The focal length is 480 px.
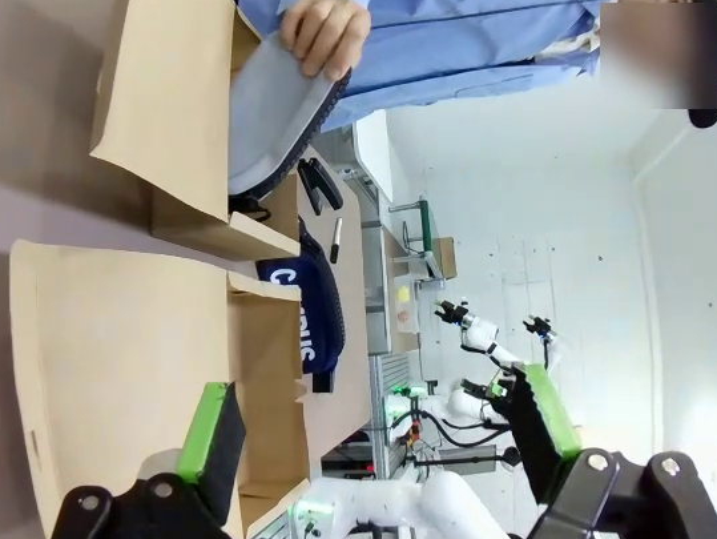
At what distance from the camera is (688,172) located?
2.667 metres

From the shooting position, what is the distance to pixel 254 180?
0.448 metres

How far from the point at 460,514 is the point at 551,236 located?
2.964 meters

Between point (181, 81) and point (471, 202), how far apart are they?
3.479m

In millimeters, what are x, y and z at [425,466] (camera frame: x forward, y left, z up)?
(2527, -372, -1098)

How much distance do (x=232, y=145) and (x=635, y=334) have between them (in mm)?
3546

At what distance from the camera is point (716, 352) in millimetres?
2366

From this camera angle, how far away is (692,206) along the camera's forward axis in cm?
265.7

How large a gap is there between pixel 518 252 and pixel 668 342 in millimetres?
1339

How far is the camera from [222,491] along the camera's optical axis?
0.105 m

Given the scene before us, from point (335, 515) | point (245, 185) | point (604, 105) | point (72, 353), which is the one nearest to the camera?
point (72, 353)

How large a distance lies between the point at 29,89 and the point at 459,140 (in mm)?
3275

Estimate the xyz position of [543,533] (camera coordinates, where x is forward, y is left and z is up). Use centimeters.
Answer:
(7.0, -3.2, -4.5)

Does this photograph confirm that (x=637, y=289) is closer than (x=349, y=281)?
No

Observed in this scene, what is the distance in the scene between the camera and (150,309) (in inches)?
12.10

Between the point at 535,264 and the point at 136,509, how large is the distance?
3634 millimetres

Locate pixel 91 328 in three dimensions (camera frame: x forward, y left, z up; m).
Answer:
(0.263, 0.163, -0.036)

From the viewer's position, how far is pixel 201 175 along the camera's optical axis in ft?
1.213

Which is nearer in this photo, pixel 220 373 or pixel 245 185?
pixel 220 373

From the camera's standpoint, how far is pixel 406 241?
2625 mm

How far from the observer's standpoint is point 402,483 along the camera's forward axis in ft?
3.339

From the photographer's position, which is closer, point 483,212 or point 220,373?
point 220,373

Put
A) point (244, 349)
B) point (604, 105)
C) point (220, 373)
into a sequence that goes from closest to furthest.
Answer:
point (220, 373)
point (244, 349)
point (604, 105)
